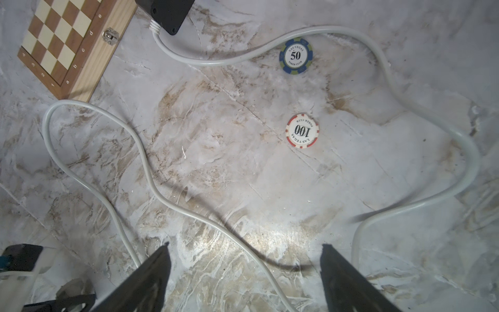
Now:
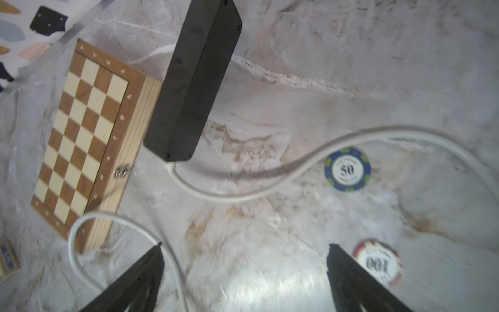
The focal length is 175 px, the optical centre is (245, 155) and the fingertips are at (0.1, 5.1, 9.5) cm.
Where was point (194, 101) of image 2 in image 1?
out of view
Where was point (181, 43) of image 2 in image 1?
out of view
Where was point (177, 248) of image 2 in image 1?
[151, 115]
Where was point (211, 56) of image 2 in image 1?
out of view
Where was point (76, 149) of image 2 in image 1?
[70, 5]
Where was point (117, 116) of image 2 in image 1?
out of view
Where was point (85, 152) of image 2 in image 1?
[78, 8]
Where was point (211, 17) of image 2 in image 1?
out of view
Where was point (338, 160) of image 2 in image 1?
[290, 47]
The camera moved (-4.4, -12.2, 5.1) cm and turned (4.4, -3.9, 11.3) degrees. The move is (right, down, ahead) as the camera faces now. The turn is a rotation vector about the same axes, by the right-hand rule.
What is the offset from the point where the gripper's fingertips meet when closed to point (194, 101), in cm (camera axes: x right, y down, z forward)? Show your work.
Same point in image 1: out of view, so can't triangulate
Depth ≈ 18.1 cm
Right of the camera ≈ -5.3 cm
Down from the camera ≈ -5.1 cm
Offset = (right, down, depth) - fingertips = (-5.3, -5.1, 18.1) - (0.1, 5.1, 9.5) = (-5.4, -10.2, 8.6) cm
Between the fingers? no
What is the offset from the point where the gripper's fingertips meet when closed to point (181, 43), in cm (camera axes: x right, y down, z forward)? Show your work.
Same point in image 1: out of view, so can't triangulate
Depth ≈ 17.0 cm
Right of the camera ≈ -6.2 cm
Down from the camera ≈ -10.2 cm
Offset = (right, down, depth) - fingertips = (-6.2, -10.2, 17.0) - (0.1, 5.1, 9.5) = (-6.3, -15.3, 7.5) cm
Between the fingers? no
